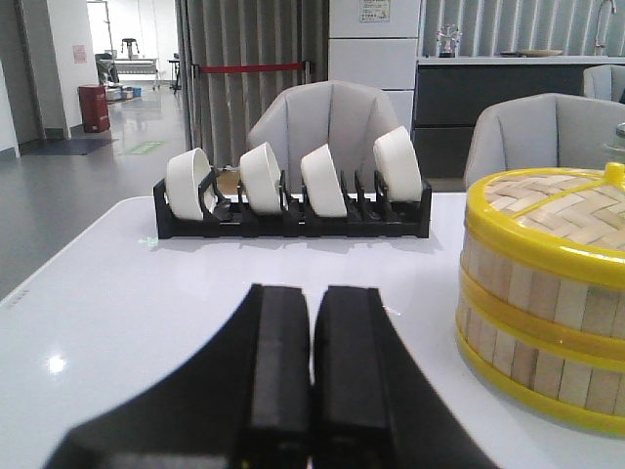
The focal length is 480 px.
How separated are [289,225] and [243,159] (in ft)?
0.396

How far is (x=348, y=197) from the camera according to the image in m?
0.785

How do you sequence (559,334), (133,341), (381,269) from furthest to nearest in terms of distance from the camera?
(381,269) → (133,341) → (559,334)

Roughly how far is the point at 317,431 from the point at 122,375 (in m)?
0.390

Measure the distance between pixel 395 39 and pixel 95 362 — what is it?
312.2 cm

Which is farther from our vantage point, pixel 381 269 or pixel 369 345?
pixel 381 269

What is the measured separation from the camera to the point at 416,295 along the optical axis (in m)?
0.548

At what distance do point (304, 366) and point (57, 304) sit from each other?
1.730 feet

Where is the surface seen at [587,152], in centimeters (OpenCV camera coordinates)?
(59.1, -12.9, 104.1)

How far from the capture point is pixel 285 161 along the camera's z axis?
1567 millimetres

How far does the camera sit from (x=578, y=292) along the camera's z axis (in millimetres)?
330

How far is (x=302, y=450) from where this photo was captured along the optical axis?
0.075 m

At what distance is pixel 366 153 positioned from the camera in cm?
150.2

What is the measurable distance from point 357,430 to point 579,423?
359 millimetres

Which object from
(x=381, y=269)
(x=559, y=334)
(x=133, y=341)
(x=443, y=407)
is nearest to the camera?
(x=443, y=407)

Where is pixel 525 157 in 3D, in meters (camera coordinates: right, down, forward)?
(0.473, -0.122, 1.073)

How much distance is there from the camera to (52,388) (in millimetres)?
397

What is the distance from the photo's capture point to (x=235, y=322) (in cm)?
9.7

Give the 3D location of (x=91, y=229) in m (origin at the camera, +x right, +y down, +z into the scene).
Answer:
(-0.344, 0.025, 0.748)

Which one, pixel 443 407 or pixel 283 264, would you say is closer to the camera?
pixel 443 407

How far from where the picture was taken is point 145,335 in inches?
18.50
